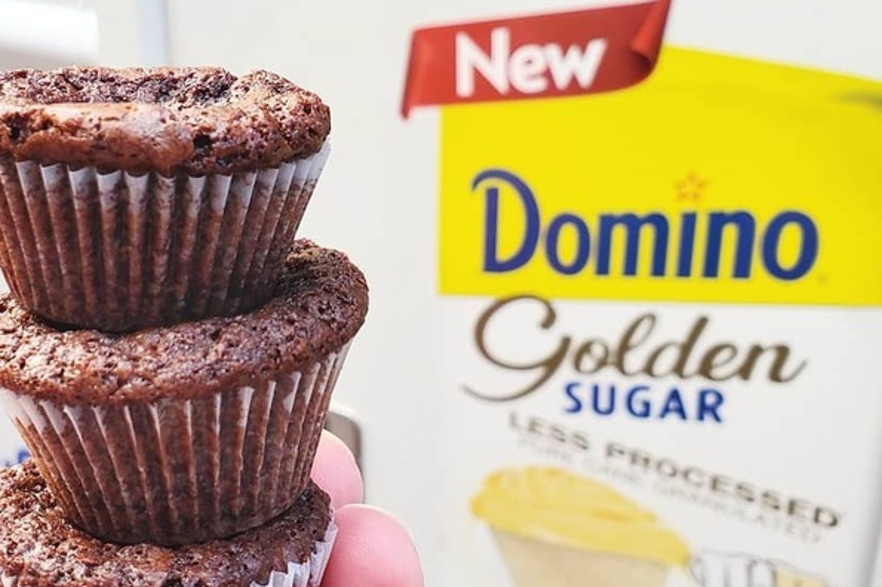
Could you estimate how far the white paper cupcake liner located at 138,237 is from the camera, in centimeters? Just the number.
20.6

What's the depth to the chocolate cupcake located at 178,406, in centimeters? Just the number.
21.0

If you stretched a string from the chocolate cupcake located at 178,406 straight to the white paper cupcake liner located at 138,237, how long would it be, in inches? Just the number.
0.9

